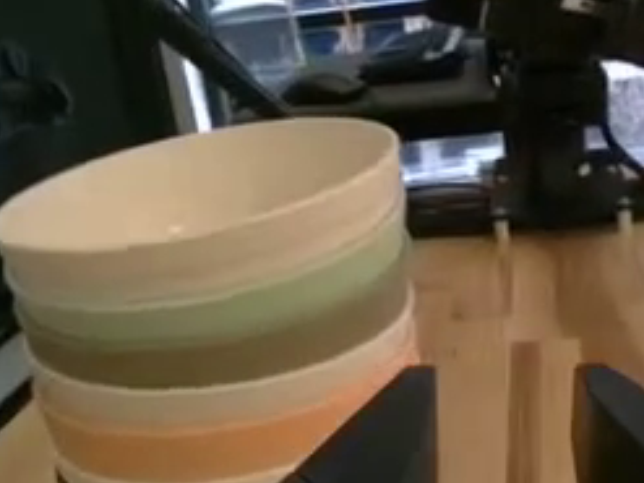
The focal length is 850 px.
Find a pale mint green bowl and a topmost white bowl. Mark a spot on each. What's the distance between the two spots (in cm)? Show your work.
Pale mint green bowl: pixel (186, 322), depth ≈ 25.9 cm
Topmost white bowl: pixel (149, 251), depth ≈ 24.9 cm
Gap in the image plane ≈ 2.3 cm
Depth gap = 25.9 − 24.9 = 1.0 cm
Total distance = √(gap in the image plane² + depth gap²) = √(2.3² + 1.0²) = 2.5 cm
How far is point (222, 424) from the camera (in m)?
0.273
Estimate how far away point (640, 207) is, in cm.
76.8
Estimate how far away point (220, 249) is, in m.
0.253
